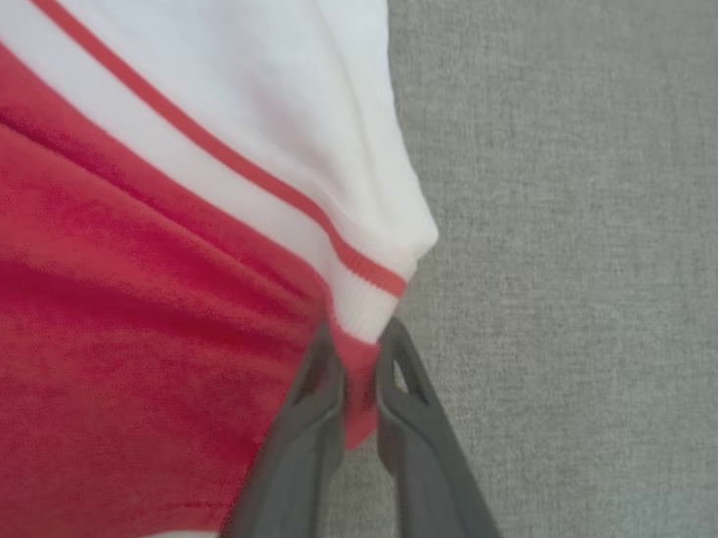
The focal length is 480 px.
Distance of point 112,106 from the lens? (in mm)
124
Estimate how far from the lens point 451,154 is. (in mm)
142
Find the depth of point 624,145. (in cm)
15.8
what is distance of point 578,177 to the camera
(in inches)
5.9
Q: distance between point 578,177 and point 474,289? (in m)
0.052
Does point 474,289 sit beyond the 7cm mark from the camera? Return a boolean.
true
